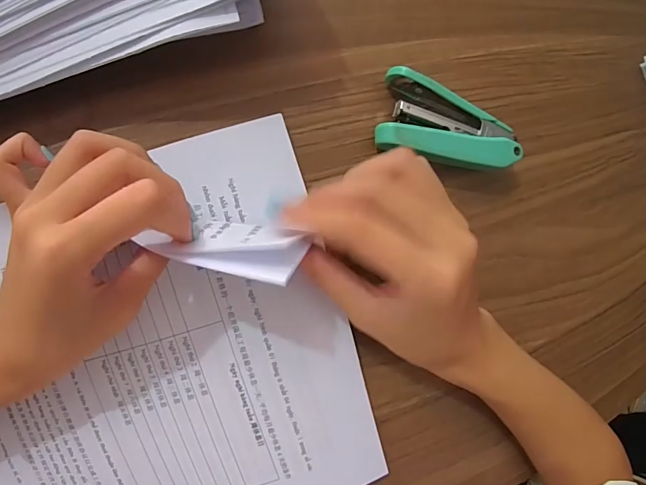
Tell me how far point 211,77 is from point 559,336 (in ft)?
0.931

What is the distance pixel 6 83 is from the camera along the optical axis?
0.161 meters

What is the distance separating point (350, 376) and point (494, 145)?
153 millimetres

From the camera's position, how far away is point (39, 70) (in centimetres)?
16.5

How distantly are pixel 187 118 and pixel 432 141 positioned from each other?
0.131m

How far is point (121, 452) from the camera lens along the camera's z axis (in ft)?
0.649

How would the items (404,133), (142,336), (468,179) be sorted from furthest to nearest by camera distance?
(468,179) > (404,133) > (142,336)

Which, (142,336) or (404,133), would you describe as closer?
(142,336)

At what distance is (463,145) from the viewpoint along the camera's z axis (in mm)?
235

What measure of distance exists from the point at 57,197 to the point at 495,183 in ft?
0.797

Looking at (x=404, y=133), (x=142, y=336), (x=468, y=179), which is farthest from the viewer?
(x=468, y=179)

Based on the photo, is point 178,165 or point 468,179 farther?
point 468,179

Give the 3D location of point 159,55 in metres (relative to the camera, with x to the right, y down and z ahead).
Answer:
(-0.086, -0.101, 0.211)

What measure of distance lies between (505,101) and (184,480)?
303 millimetres

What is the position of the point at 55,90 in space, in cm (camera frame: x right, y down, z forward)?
(-14.1, -8.1, 19.4)

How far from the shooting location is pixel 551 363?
0.915 ft

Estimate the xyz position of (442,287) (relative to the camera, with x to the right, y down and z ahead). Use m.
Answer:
(0.048, 0.018, 0.172)

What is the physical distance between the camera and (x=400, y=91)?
0.244 m

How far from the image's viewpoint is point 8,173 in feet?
0.495

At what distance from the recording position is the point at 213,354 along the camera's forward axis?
8.31 inches

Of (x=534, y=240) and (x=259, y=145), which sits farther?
(x=534, y=240)

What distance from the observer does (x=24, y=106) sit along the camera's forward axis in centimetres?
18.8

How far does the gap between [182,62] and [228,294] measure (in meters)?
0.125
